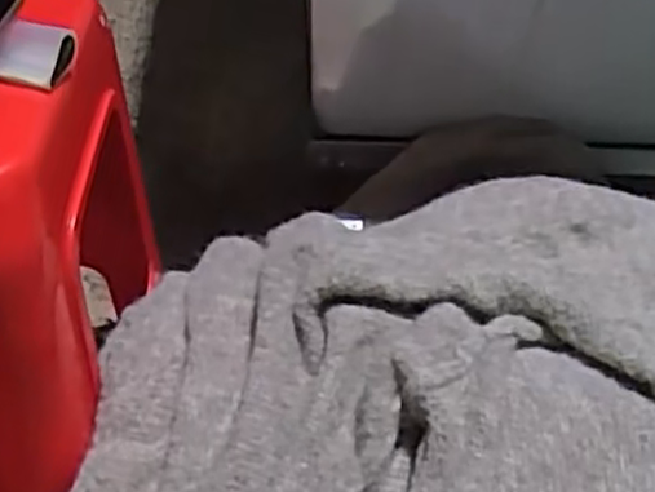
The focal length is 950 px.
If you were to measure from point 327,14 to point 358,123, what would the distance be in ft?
0.502

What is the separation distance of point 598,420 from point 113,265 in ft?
1.724

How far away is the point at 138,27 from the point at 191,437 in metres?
0.982

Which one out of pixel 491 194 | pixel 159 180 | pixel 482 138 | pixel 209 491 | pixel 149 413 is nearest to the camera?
pixel 209 491

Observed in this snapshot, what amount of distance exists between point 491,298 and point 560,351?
0.059 meters

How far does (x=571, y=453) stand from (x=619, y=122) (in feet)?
1.837

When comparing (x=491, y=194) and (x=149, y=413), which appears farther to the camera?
(x=491, y=194)

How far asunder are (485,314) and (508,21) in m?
0.429

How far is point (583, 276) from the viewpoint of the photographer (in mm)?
753

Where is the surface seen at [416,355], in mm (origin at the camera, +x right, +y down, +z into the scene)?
(56, 68, 614)

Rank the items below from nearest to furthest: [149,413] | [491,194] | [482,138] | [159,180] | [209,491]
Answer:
[209,491] → [149,413] → [491,194] → [482,138] → [159,180]

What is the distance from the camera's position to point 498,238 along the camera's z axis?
78.9cm

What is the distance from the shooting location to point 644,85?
1.046 m

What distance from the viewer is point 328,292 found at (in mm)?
653

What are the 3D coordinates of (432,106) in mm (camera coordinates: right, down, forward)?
(117, -158, 1061)

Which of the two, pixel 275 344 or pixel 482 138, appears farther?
pixel 482 138

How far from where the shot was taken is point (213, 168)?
1.241 m

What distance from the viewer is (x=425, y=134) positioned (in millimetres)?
1045

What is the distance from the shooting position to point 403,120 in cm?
107.8

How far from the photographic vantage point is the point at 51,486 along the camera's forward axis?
65.3 centimetres

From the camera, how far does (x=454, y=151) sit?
3.477 ft

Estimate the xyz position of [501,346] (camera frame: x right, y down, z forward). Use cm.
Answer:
(11.4, 6.4, 63.7)
